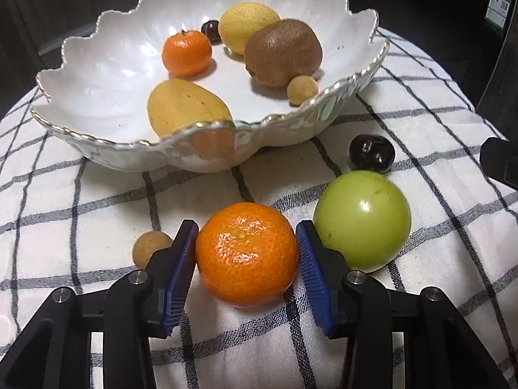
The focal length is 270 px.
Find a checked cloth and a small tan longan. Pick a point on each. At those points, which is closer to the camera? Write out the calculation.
Checked cloth: at (47, 219), depth ≈ 15.7 cm
Small tan longan: at (302, 88), depth ≈ 18.7 cm
Depths: 15.7 < 18.7
Answer: checked cloth
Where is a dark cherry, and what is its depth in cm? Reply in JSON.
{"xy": [370, 151], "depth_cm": 15.2}
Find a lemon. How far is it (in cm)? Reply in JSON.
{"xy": [244, 19], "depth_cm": 22.0}
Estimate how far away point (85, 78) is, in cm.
21.5
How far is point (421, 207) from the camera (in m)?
0.14
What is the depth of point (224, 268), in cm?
9.7
